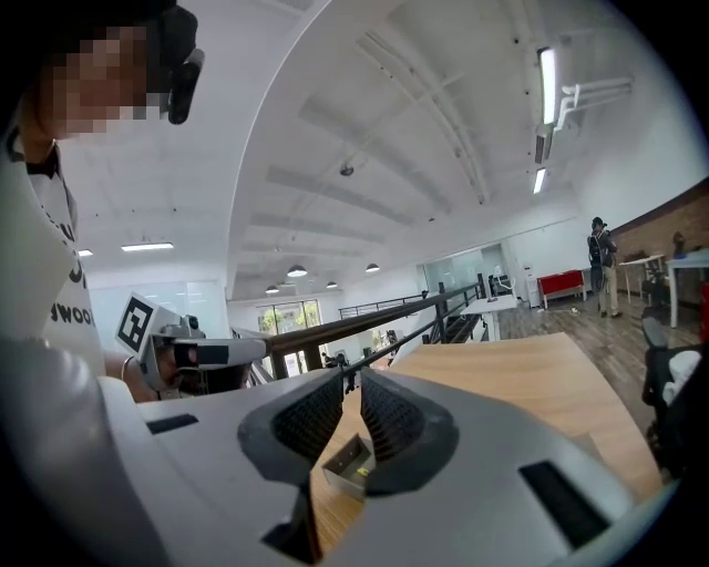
<question>How much further from the lens than the point at (226, 284) is the point at (431, 277) (feet)? Reply in plain English.</question>
<answer>Around 10 feet deeper.</answer>
<question>How much further from the lens than the point at (352, 144) is the point at (393, 269) (feet)? Reply in plain English.</question>
<answer>Around 15 feet deeper.</answer>
<question>How much further from the lens than the point at (289, 165) is the point at (281, 233) (feet)? Reply in plain English.</question>
<answer>Around 7 feet deeper.</answer>
